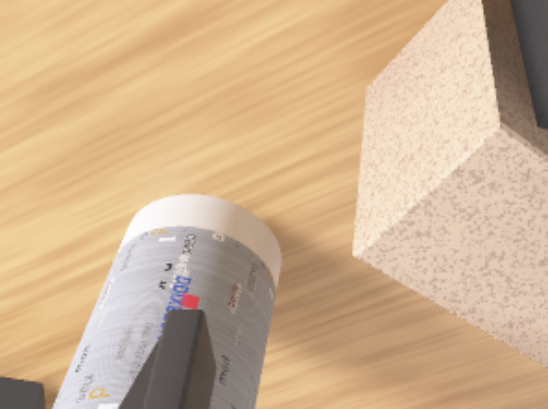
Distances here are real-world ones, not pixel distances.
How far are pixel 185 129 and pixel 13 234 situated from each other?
0.078 m

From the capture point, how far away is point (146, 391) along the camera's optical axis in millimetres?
135

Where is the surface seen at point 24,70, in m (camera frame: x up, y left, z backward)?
(0.037, 0.068, -0.228)

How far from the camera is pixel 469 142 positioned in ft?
0.470

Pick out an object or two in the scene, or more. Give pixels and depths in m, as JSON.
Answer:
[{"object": "bottle", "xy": [124, 327], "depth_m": 0.211}]

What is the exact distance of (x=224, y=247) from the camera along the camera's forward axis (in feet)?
0.771

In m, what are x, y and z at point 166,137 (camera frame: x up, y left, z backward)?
(0.020, 0.031, -0.237)

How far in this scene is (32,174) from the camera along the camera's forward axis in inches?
9.98

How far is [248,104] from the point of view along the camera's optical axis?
0.225 metres

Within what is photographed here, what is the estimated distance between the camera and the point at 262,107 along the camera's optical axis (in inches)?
8.84

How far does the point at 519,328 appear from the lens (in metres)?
0.172

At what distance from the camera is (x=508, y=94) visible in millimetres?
148
